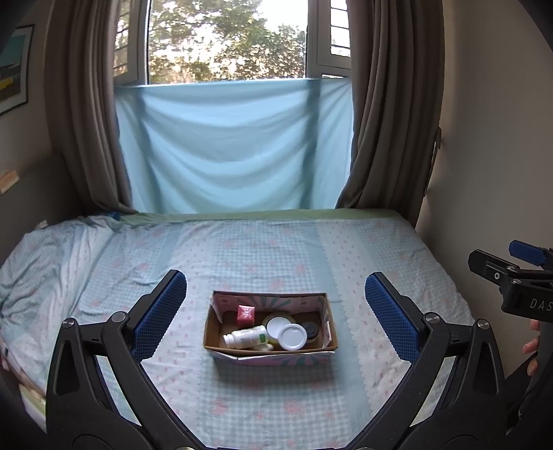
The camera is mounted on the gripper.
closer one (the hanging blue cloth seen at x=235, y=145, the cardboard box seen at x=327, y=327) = the cardboard box
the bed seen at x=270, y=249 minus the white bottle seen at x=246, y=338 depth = 369 mm
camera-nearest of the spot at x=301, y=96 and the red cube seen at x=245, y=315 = the red cube seen at x=245, y=315
